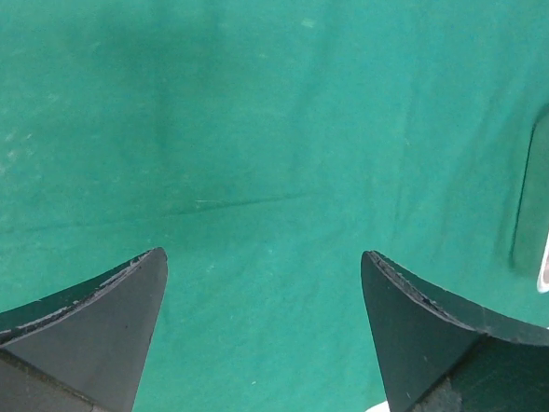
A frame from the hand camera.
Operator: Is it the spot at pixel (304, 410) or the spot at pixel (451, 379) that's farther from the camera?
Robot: spot at pixel (304, 410)
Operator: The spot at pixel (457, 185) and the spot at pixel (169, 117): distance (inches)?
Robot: 12.1
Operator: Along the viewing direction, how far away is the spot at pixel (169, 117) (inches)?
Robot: 9.7
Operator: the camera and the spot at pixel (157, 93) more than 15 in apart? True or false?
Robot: False
